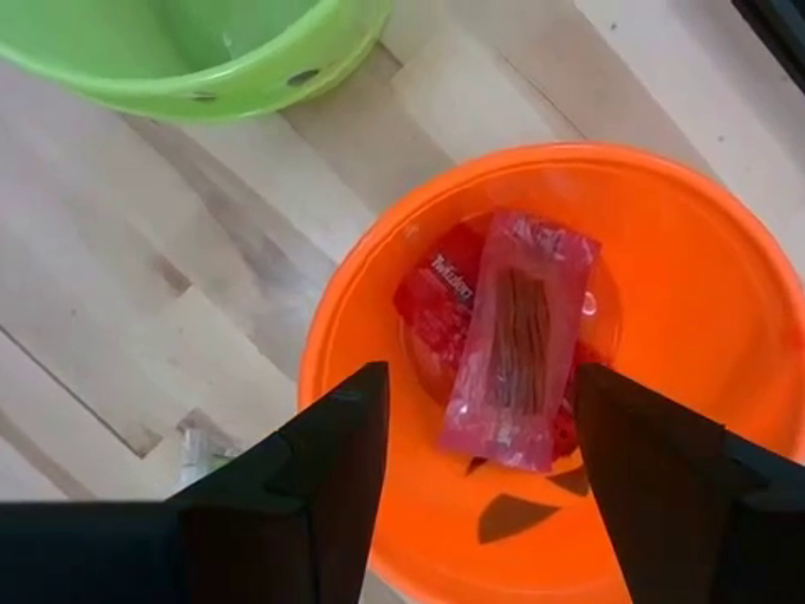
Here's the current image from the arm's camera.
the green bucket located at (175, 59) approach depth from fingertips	16.4 cm
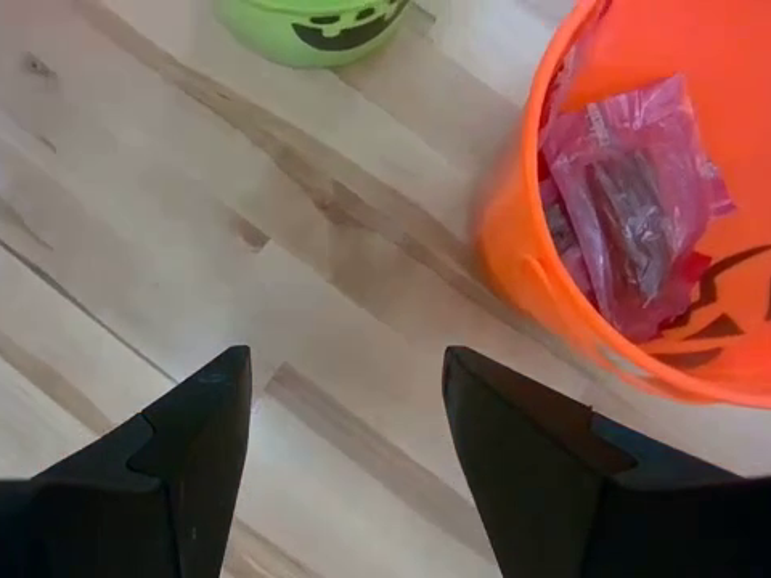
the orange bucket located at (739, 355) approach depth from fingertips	7.3 cm
